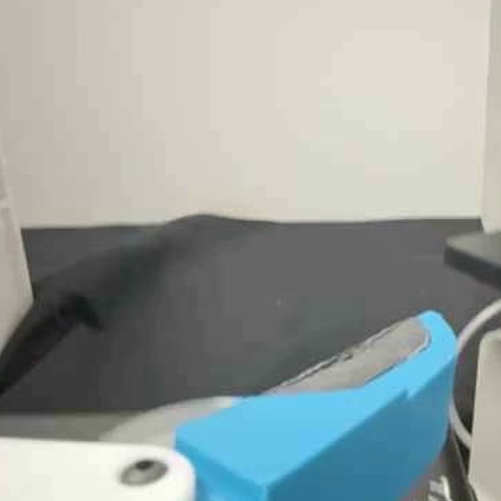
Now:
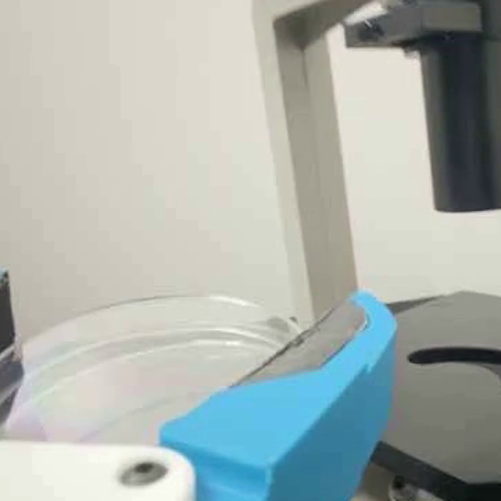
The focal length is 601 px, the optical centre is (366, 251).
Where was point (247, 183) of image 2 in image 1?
[381, 79]
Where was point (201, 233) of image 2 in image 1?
[328, 128]
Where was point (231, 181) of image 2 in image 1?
[364, 75]
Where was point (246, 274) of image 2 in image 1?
[367, 175]
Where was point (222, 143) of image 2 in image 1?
[361, 33]
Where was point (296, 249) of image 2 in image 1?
[493, 124]
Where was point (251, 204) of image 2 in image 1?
[382, 102]
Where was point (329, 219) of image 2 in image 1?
out of view
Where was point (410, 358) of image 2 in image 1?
out of view
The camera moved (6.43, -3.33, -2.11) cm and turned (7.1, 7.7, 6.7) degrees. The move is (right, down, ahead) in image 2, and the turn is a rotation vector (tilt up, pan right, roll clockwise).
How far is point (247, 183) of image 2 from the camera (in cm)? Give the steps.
Match in image 1: (381, 79)
Lens distortion: small
Corrected for the turn = (381, 79) rotated by (-7.1, -7.7, -6.7) degrees = (285, 160)
Disparity in x = 285 - 247 = 38 px
Pixels from centre = 285 - 366 = -81 px
Depth = (focal length · move right - pixels from centre · move ahead) / disparity = (601 · 6.43 - (-81) · (-2.11)) / 38 = (3864.43 - 170.91) / 38 = 3693.52 / 38 = 97.2 cm
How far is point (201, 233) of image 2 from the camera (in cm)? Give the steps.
Match in image 1: (328, 128)
Lens distortion: small
Corrected for the turn = (328, 128) rotated by (-7.1, -7.7, -6.7) degrees = (237, 212)
Disparity in x = 237 - 201 = 36 px
Pixels from centre = 237 - 366 = -129 px
Depth = (focal length · move right - pixels from centre · move ahead) / disparity = (601 · 6.43 - (-129) · (-2.11)) / 36 = (3864.43 - 272.19) / 36 = 3592.24 / 36 = 99.8 cm
